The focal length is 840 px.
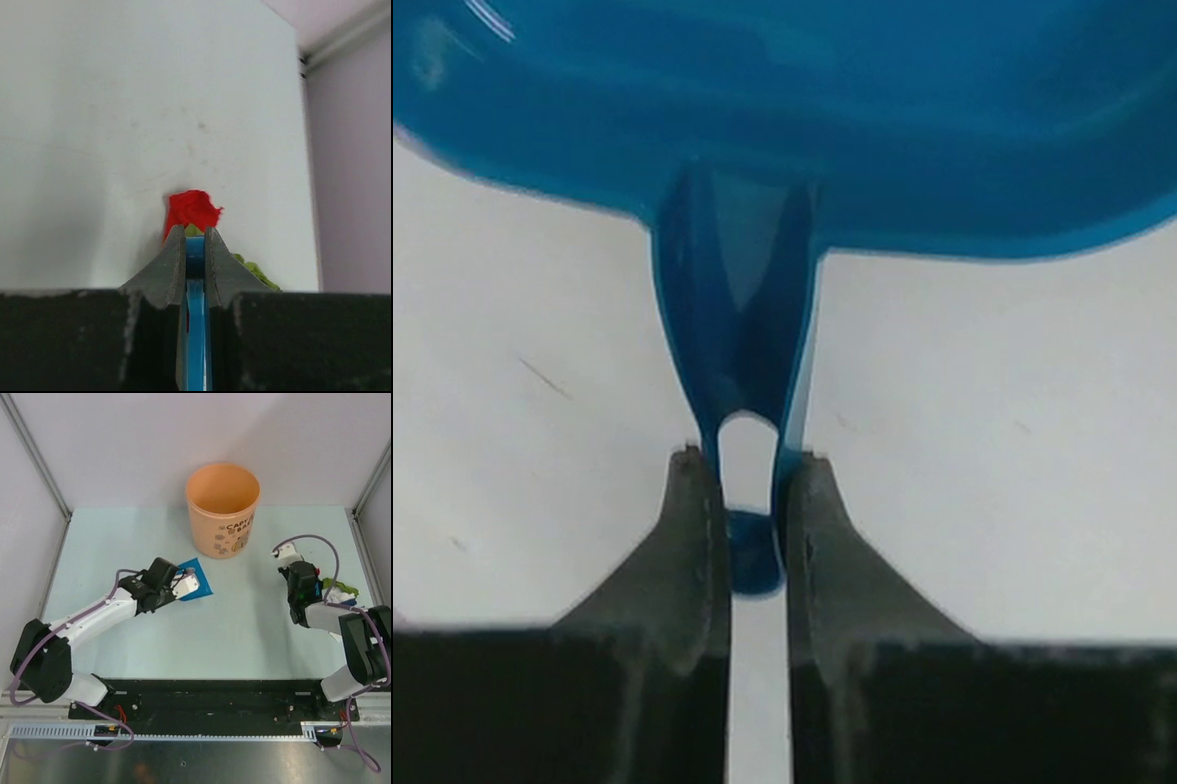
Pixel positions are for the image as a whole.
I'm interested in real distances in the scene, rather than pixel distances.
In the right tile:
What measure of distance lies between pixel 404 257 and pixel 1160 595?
0.298 metres

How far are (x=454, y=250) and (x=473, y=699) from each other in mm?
322

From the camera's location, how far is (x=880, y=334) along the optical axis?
0.797 ft

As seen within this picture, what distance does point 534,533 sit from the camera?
38.2 centimetres

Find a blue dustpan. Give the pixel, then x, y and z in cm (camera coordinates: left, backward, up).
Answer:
(898, 27), at (-1.6, -11.4, 5.0)

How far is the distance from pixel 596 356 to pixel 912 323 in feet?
0.412

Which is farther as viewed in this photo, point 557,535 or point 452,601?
point 452,601

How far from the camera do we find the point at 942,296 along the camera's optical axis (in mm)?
228

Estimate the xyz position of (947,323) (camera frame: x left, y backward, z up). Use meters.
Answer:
(-0.045, -0.231, 0.019)

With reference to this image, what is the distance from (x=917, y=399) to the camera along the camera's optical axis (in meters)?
0.247

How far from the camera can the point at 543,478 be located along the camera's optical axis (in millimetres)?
358

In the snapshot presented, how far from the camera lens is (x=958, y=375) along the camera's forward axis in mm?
237

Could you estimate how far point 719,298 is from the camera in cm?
9.4

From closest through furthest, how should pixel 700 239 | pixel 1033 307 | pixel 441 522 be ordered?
pixel 700 239
pixel 1033 307
pixel 441 522

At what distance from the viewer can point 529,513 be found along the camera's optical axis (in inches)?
14.78

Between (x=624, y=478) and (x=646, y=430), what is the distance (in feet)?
0.102

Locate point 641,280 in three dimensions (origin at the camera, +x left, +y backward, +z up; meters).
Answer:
(0.048, -0.278, 0.037)

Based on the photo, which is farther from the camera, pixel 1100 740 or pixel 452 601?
pixel 452 601
